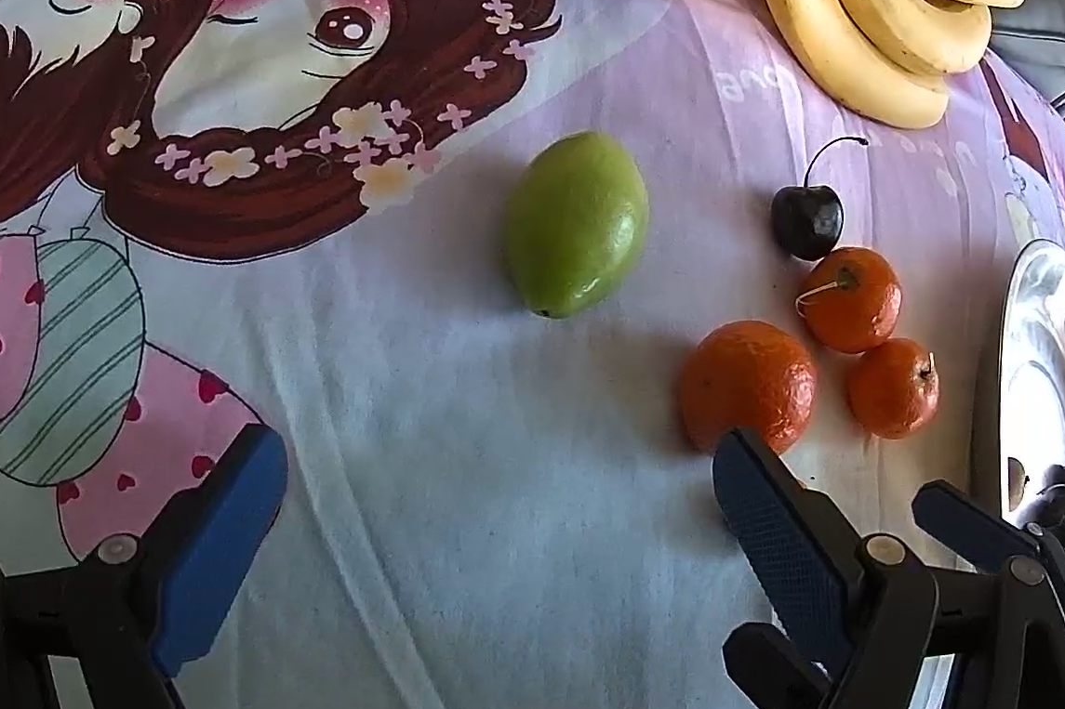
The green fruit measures 1.7 inches across.
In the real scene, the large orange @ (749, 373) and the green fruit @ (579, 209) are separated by 2.4 inches, point to point.
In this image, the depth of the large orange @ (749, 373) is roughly 5.3 inches.
